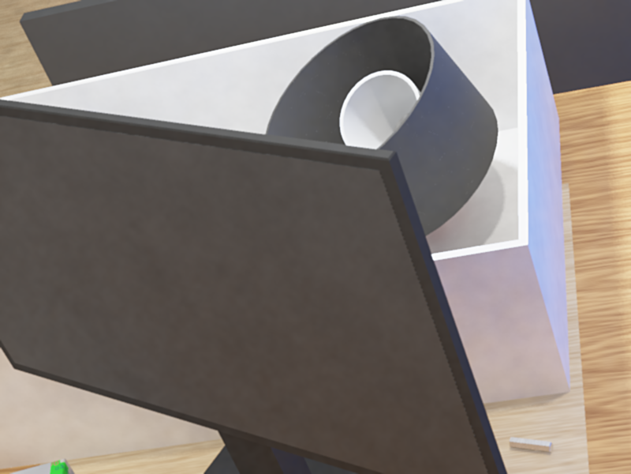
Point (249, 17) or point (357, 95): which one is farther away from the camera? Point (249, 17).
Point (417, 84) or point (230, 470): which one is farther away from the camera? Point (417, 84).
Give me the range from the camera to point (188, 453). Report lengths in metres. 1.28 m.
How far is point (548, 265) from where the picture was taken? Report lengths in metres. 1.19 m.
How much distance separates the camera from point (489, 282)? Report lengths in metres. 1.12 m.
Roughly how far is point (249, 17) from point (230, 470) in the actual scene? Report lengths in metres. 0.61 m.
